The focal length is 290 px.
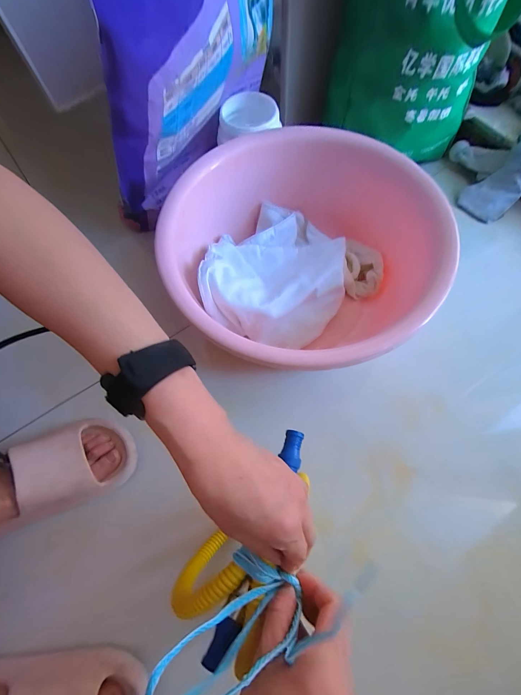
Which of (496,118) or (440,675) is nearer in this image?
(440,675)

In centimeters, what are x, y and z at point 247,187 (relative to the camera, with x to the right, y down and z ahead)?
(-2.1, -26.2, 52.5)

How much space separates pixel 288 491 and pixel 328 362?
0.523 ft

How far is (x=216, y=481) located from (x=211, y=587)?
12.6cm

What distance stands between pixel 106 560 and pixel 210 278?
0.429 metres

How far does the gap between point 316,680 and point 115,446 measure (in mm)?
353

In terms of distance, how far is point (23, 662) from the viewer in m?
0.300

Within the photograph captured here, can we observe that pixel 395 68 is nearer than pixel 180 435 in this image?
No

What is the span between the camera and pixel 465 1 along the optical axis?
410mm

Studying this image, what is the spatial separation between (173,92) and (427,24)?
0.364m

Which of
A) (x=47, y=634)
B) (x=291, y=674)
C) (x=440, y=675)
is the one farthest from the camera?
(x=47, y=634)

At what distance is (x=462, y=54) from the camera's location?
45.1 cm

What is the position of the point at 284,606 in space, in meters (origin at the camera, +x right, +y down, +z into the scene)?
(0.019, 0.198, 0.191)

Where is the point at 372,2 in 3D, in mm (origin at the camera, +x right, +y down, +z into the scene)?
(158, -473, 461)

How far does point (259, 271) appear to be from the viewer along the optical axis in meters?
0.481

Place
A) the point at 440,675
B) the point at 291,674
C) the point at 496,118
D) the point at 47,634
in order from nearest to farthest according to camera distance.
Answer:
1. the point at 291,674
2. the point at 440,675
3. the point at 47,634
4. the point at 496,118

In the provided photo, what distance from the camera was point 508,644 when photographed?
0.297 m

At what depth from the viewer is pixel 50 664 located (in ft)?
0.955

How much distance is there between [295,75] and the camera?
64.0cm

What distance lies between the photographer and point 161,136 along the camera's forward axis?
377 mm

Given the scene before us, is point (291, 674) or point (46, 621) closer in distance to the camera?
point (291, 674)

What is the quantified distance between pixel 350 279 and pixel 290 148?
8.80 inches

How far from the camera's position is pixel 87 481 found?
35.7cm
